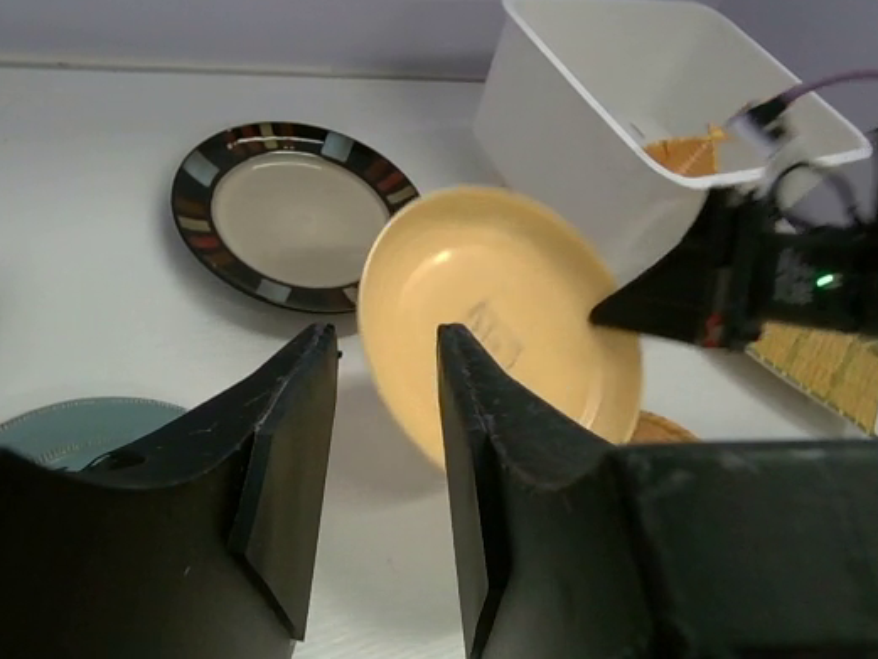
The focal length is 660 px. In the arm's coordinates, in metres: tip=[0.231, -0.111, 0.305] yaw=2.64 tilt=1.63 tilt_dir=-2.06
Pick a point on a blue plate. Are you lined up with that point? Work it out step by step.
Blue plate: pixel (64, 435)
Going straight down, the gripper lands at: (237, 647)
Gap right in the image ≈ -0.122 m
Gap up in the image ≈ 0.103 m
Image right, in the arm's axes = (cos(yaw), sin(yaw)) = (cos(2.64), sin(2.64)) = (-0.877, 0.481)
Image up, in the arm's axes = (-sin(yaw), cos(yaw)) = (-0.481, -0.877)
Move = gap right * image right + gap up * image up = -0.122 * (-0.877, 0.481) + 0.103 * (-0.481, -0.877) = (0.057, -0.149) m
Goal = tip + move = (0.231, -0.111) + (0.057, -0.149) = (0.288, -0.260) m
Length of the move = sqrt(0.057^2 + (-0.149)^2) = 0.160 m
Lined up (within 0.02 m)? 0.160 >= 0.02, so no
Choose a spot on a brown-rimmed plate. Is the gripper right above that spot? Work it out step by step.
Brown-rimmed plate: pixel (282, 204)
Going straight down, the gripper lands at: (237, 647)
Gap right in the image ≈ -0.020 m (measured parallel to the ground, though from here the point appears right of the landing spot)
Gap up in the image ≈ 0.337 m
Image right, in the arm's axes = (cos(yaw), sin(yaw)) = (cos(2.64), sin(2.64)) = (-0.877, 0.481)
Image up, in the arm's axes = (-sin(yaw), cos(yaw)) = (-0.481, -0.877)
Move = gap right * image right + gap up * image up = -0.020 * (-0.877, 0.481) + 0.337 * (-0.481, -0.877) = (-0.145, -0.305) m
Goal = tip + move = (0.231, -0.111) + (-0.145, -0.305) = (0.086, -0.416) m
Length of the move = sqrt((-0.145)^2 + (-0.305)^2) = 0.338 m
Lined up (within 0.02 m)? 0.338 >= 0.02, so no
